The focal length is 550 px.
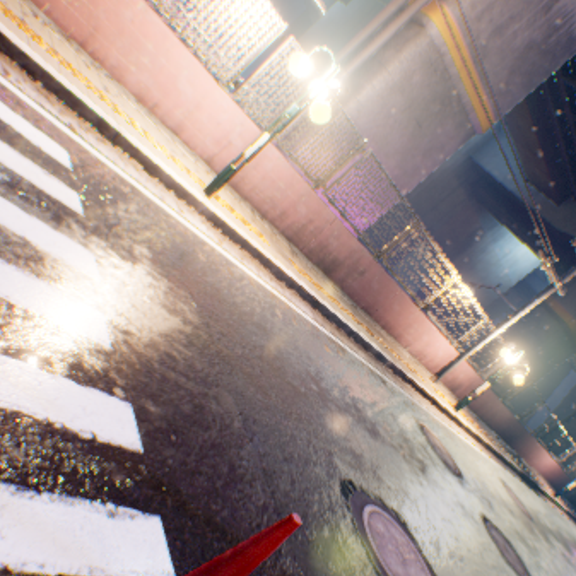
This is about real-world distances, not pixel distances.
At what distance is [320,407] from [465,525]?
3.35 meters

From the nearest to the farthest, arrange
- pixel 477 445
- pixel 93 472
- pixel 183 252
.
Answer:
pixel 93 472
pixel 183 252
pixel 477 445

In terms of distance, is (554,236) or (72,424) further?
(554,236)

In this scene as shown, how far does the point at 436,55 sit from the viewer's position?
37.1 feet

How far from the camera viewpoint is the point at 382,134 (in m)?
12.0

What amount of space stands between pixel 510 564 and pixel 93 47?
369 inches

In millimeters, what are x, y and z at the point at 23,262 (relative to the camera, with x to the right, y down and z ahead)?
(-1500, -121, 3313)

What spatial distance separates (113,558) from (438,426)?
10409mm

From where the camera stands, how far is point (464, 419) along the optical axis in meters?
14.8

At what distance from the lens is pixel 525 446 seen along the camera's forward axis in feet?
74.1

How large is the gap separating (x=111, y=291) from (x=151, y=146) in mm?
3626

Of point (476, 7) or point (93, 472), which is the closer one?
point (93, 472)

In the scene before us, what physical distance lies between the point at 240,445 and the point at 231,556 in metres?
1.99

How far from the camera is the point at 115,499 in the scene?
96.3 inches

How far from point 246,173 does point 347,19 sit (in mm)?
24999

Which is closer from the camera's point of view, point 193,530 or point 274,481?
point 193,530

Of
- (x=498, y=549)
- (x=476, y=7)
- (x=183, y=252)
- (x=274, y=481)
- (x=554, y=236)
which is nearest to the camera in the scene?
(x=274, y=481)

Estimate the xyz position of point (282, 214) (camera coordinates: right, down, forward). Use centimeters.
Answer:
(-5, -128, 1028)

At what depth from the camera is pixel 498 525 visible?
919 centimetres

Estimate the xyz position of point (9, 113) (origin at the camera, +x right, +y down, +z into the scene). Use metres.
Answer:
(-2.21, -1.36, 4.79)

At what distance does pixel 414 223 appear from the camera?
11.7m

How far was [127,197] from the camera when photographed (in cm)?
566

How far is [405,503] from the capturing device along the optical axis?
19.0 feet
